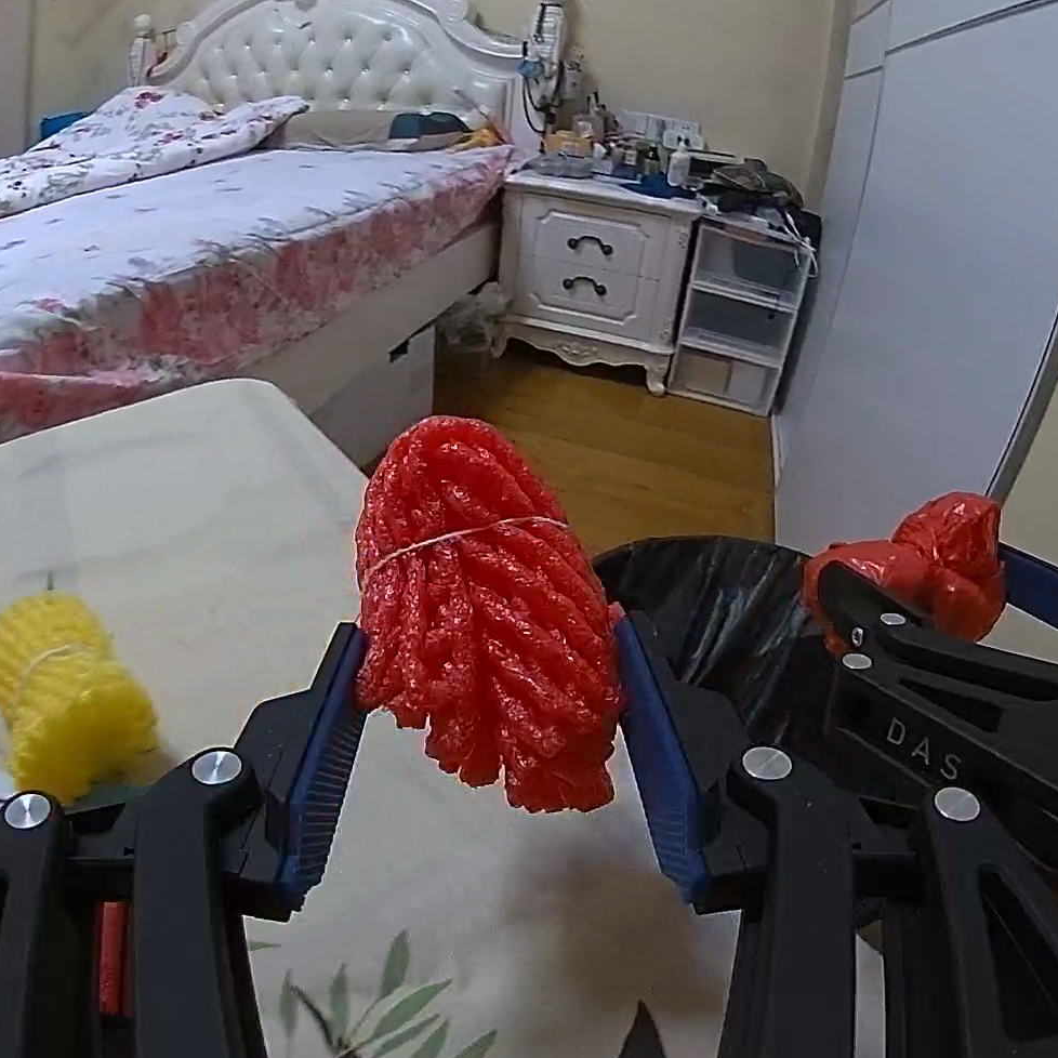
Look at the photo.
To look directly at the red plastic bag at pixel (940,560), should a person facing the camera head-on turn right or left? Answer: left
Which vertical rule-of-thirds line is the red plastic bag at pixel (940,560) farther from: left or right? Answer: left
